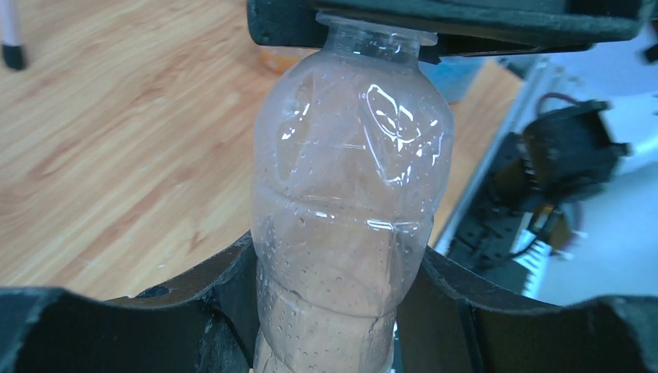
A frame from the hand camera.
At what distance from the camera does the spot at pixel 202,130 appear? Round it.

38 cm.

The spot at pixel 465,120 is it farther from camera than the spot at pixel 368,326?

Yes.

How far back from the lens is the spot at pixel 60,263? Round it.

30 cm.

For the spot at pixel 64,113 and the spot at pixel 529,209, whose distance to the camera is larger?

The spot at pixel 529,209.

What distance is the spot at pixel 144,116 from the camera at? Round it.

37 cm.

